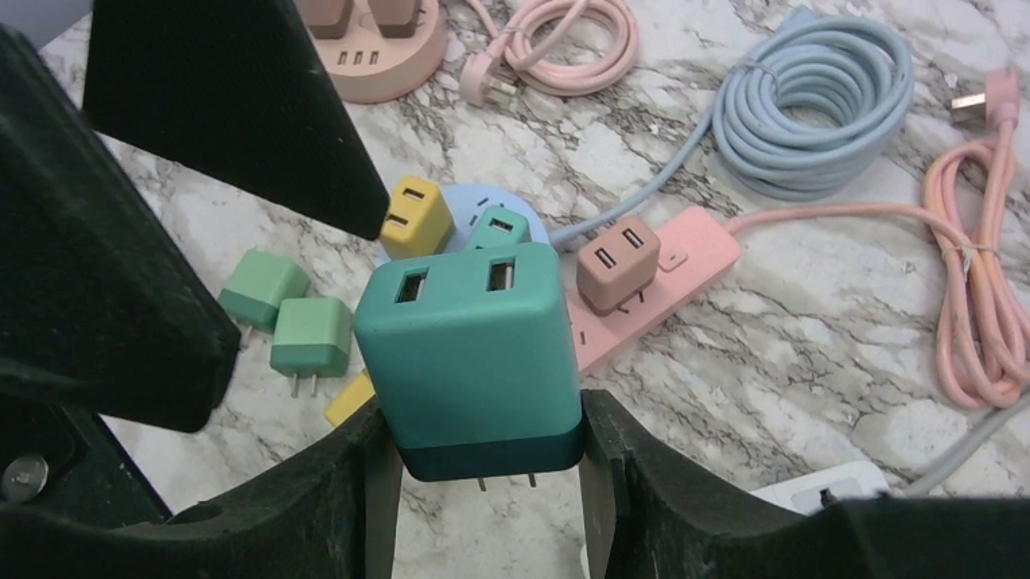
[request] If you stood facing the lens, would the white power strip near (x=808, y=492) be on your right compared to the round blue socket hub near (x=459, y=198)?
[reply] no
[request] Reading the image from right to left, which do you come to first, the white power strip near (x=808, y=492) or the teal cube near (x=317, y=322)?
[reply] the white power strip
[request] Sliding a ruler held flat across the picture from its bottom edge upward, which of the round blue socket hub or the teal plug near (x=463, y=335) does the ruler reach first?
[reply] the teal plug
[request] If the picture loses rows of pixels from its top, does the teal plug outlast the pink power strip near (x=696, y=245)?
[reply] yes
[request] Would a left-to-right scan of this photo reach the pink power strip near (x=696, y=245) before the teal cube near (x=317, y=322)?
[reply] no
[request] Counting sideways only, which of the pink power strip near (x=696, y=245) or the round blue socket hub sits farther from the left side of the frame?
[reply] the pink power strip
